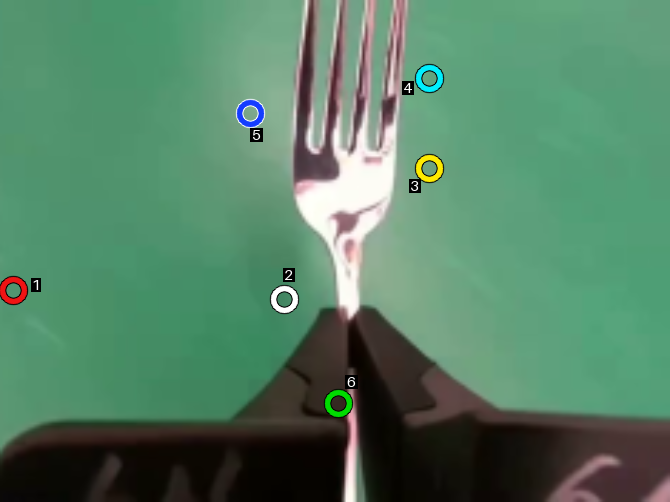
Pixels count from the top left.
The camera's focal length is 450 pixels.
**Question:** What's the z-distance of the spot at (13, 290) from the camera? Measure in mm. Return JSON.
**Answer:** {"result_mm": 150}

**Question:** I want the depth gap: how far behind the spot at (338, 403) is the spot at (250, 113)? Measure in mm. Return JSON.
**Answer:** {"result_mm": 107}

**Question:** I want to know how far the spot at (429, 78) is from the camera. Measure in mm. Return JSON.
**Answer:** {"result_mm": 188}

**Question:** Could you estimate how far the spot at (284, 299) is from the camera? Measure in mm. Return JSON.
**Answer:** {"result_mm": 170}

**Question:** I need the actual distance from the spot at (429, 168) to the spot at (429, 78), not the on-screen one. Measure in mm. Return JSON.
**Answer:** {"result_mm": 37}

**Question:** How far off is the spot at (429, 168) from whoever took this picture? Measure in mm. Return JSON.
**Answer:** {"result_mm": 186}

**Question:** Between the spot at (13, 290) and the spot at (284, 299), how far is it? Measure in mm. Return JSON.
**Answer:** {"result_mm": 96}

